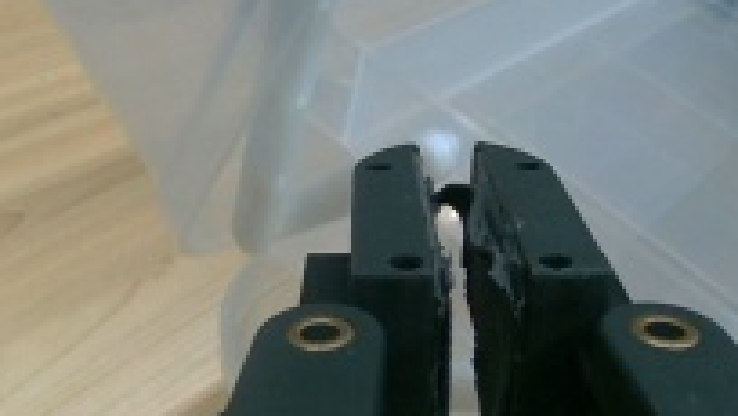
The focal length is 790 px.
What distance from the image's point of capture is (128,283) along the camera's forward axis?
0.334 m

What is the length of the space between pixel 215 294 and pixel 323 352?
272mm

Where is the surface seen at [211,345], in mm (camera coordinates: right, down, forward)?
(-64, 56, 320)

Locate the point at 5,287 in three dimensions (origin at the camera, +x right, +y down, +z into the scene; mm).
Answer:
(-148, 33, 322)

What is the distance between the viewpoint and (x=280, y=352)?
73 mm

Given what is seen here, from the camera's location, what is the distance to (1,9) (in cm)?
45.7

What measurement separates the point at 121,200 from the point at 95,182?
1.7 cm

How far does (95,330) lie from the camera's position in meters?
0.315

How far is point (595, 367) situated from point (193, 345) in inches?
10.36

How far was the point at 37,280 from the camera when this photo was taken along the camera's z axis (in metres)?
0.328

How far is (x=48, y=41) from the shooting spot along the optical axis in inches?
17.48

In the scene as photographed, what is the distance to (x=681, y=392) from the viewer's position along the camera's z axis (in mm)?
66

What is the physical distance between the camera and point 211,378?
309 mm

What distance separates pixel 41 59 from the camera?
0.432 meters

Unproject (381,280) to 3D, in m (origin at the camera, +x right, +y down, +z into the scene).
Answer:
(0.001, 0.008, 0.083)
